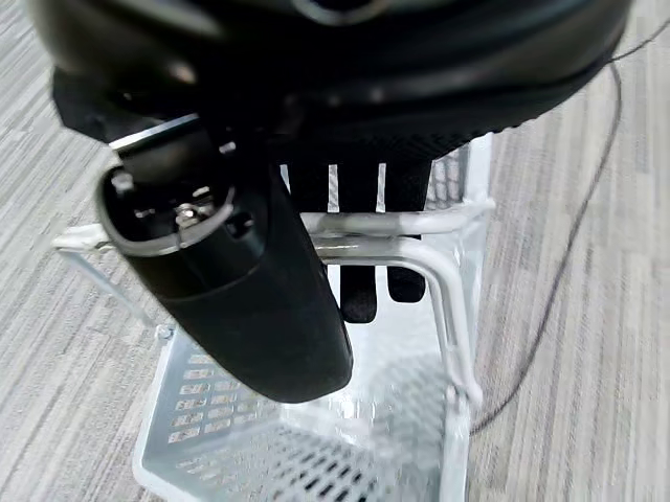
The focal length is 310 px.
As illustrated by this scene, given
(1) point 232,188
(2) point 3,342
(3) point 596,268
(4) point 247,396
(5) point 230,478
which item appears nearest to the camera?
(1) point 232,188

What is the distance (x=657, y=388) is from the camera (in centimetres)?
51.1

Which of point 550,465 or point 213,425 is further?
point 550,465

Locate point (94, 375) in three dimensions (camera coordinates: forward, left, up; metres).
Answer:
(0.707, 0.539, -0.260)

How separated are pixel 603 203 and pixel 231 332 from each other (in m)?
0.84

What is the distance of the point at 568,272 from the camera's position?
61.3 centimetres

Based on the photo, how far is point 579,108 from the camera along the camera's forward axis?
0.77 metres

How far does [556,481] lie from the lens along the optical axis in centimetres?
48.5

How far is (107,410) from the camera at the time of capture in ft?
2.19

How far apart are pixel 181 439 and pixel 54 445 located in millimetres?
621

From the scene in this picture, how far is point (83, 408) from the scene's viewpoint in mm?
677

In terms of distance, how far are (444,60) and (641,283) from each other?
778mm

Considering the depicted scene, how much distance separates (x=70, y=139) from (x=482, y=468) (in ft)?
5.10

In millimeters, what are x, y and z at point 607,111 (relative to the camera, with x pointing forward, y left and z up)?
(753, -654, 357)

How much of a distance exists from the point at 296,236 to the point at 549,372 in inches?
25.37

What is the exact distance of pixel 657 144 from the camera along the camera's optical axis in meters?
0.69

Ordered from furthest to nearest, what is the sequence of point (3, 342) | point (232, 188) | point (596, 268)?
point (3, 342), point (596, 268), point (232, 188)

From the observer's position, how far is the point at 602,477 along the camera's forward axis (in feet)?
1.57

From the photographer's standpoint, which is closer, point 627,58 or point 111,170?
point 111,170

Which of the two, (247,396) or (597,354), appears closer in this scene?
(247,396)

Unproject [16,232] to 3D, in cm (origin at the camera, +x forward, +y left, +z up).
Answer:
(97.0, 98.8, 8.5)

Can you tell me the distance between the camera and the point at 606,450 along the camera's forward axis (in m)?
0.49

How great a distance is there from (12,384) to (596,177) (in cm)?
141.8
